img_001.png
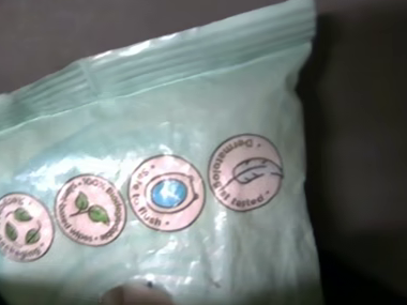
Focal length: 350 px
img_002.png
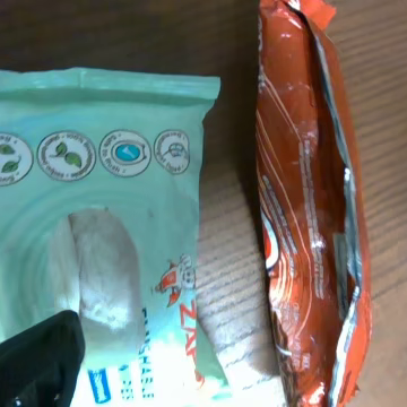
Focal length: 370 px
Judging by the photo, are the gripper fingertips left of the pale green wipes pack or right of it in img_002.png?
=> Right.
